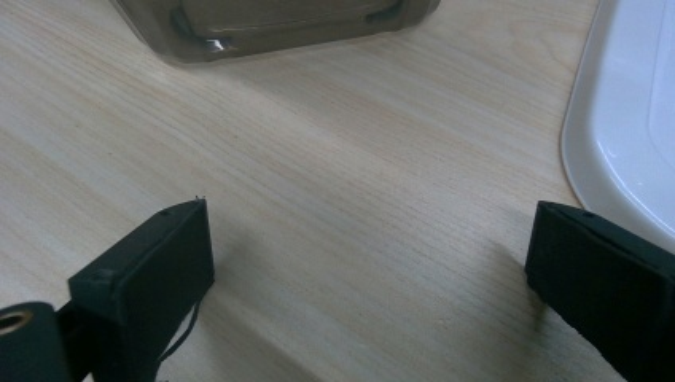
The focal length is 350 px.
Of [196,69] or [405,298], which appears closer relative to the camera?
[405,298]

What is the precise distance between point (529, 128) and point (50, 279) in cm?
15.8

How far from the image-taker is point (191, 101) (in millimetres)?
127

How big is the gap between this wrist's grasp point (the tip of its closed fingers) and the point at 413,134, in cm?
3.2

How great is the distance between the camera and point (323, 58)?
5.39 inches

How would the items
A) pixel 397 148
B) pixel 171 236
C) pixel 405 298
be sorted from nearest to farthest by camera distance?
pixel 171 236 < pixel 405 298 < pixel 397 148

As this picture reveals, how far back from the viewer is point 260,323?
0.09 meters

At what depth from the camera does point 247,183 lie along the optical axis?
0.365 ft

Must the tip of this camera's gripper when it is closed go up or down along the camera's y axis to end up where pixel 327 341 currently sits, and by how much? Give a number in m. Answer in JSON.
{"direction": "down", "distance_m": 0.033}

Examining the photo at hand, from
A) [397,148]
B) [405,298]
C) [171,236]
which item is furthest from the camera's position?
[397,148]

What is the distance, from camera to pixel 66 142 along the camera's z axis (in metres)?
0.12

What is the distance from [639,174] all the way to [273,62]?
0.13 metres

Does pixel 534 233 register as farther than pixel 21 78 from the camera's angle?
No

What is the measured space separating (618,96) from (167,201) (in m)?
0.15

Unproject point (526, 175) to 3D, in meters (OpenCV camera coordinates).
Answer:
(0.062, -0.005, 0.113)

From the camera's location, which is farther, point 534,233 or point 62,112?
point 62,112

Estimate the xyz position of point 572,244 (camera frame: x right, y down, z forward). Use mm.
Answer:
(48, 11, 70)

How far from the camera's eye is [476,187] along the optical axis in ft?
0.36

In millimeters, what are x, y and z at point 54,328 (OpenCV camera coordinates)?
(-41, 20, 49)

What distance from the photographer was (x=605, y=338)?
64 millimetres

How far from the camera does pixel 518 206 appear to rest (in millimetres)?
108

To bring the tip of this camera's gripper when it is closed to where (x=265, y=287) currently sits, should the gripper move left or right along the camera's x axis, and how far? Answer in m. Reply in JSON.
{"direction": "left", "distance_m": 0.029}

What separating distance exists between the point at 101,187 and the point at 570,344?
0.474ft

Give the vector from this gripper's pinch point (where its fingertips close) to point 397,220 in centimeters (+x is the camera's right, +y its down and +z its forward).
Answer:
(1.0, 0.3, -0.7)

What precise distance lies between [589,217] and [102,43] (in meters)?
0.18

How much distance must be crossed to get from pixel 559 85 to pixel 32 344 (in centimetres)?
16.3

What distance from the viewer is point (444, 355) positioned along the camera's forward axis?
0.09m
